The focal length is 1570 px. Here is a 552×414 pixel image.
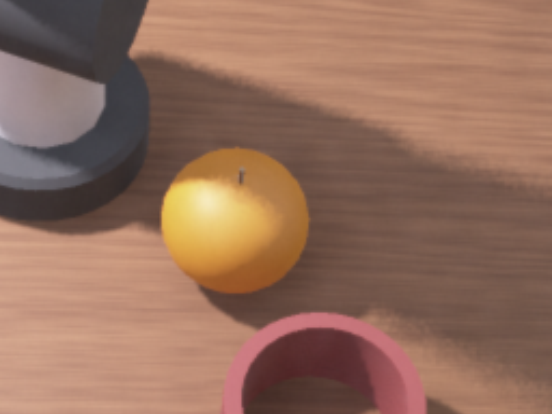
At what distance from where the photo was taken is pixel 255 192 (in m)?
0.747

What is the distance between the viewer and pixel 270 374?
75.1 centimetres

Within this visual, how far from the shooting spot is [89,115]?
2.581ft

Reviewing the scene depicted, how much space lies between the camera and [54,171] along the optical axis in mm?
780
